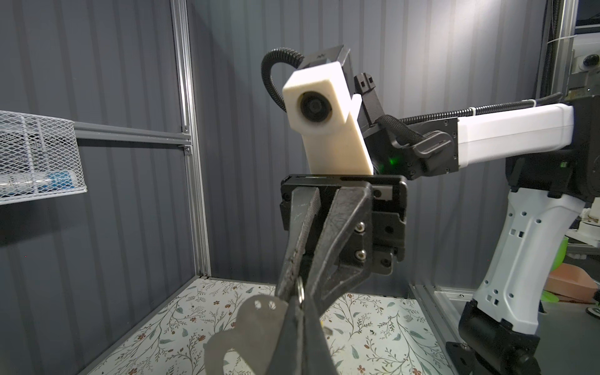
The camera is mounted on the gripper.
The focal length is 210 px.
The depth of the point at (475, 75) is 21.9 inches.
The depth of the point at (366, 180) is 6.4 inches.
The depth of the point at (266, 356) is 3.8 inches.
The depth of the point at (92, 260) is 18.2 inches.
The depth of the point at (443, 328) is 19.7 inches.
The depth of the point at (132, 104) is 21.3 inches.
